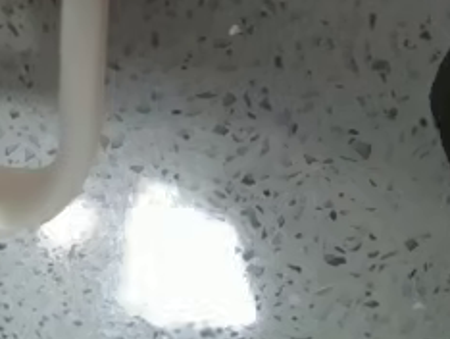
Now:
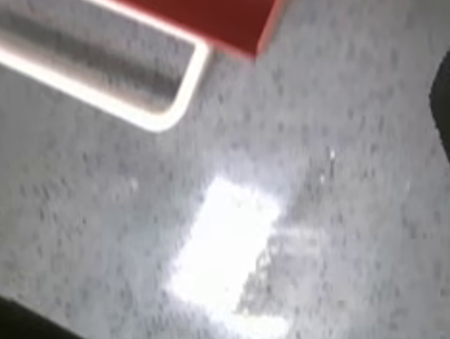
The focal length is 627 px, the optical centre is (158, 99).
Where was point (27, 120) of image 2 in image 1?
out of view
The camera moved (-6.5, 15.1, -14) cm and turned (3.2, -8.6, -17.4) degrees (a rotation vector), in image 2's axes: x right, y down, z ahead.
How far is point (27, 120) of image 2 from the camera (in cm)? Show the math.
In image 1: out of view, so can't triangulate
Estimated depth: about 35.8 cm
